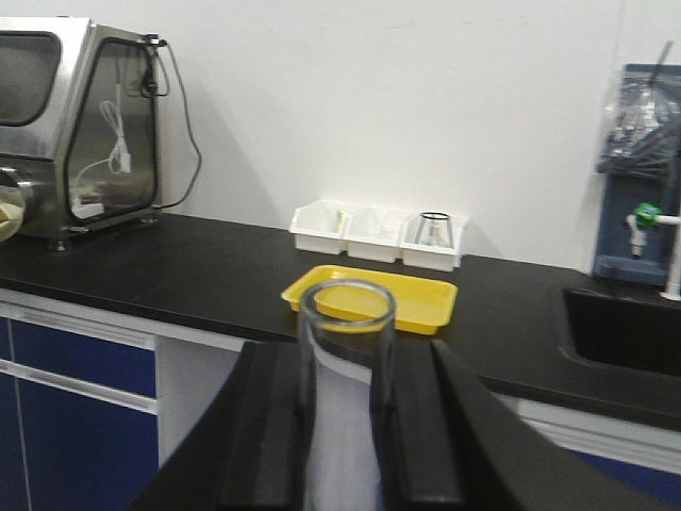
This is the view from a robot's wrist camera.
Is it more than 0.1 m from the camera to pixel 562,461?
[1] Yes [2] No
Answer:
2
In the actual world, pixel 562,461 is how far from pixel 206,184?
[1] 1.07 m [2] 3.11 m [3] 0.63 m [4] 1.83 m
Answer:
4
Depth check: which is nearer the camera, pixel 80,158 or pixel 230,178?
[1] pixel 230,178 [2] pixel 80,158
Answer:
2
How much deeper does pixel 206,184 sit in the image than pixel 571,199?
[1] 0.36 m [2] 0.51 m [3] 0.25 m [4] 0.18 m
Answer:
1
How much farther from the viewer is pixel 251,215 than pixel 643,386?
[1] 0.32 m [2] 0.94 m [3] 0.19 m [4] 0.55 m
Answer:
2
